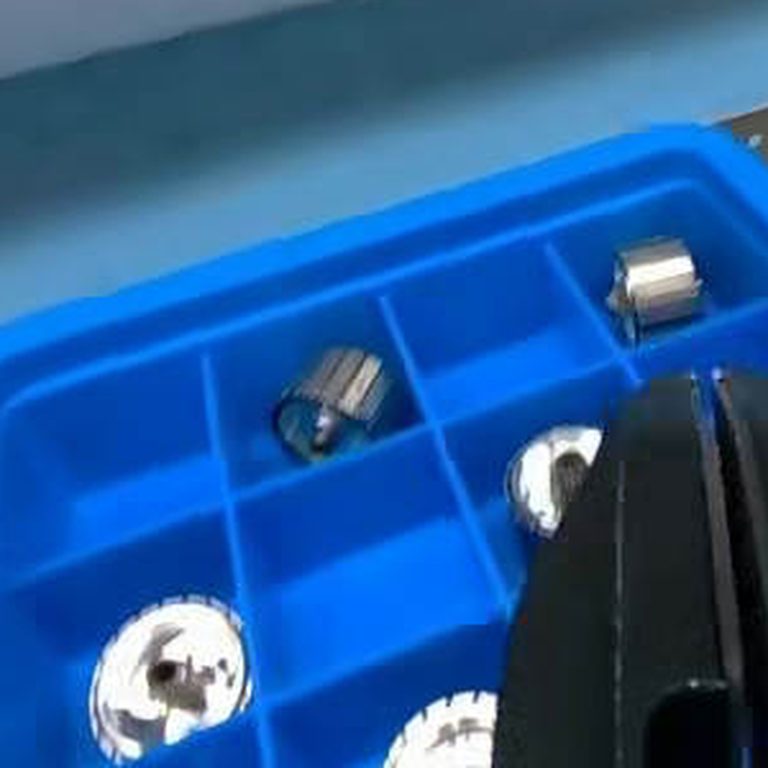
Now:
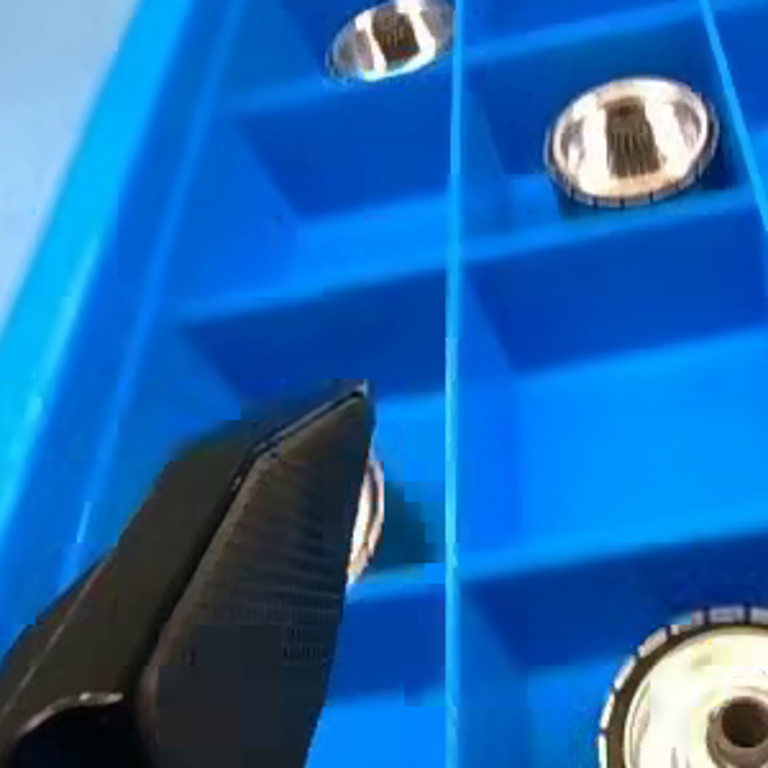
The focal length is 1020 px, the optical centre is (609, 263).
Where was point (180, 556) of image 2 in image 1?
on the gripper
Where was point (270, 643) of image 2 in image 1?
on the gripper
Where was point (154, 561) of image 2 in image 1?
on the gripper
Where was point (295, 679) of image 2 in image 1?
on the gripper
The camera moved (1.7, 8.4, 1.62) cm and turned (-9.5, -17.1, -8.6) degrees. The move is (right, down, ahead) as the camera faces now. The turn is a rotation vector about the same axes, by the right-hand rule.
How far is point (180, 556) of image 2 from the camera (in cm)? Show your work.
In image 1: it moves with the camera, so can't triangulate
Depth by eye ≈ 6.9 cm
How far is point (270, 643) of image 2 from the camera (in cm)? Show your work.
In image 1: it moves with the camera, so can't triangulate
Depth by eye ≈ 7.7 cm
